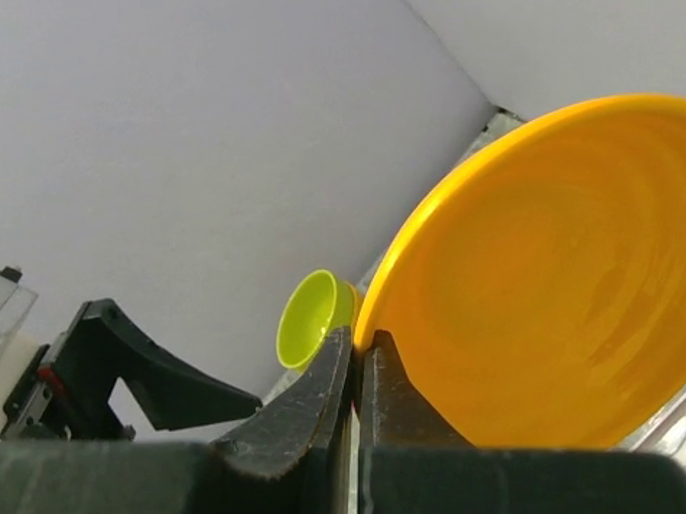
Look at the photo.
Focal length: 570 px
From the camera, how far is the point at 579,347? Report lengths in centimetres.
Approximately 18.2 cm.
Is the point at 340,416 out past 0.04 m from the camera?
Yes.
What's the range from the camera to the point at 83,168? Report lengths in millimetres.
Approximately 625 mm.
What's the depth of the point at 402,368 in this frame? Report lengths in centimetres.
Approximately 11.2 cm.
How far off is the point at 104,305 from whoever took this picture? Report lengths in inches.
Approximately 13.9 in.
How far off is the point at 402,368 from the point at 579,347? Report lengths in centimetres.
Approximately 9.7 cm.
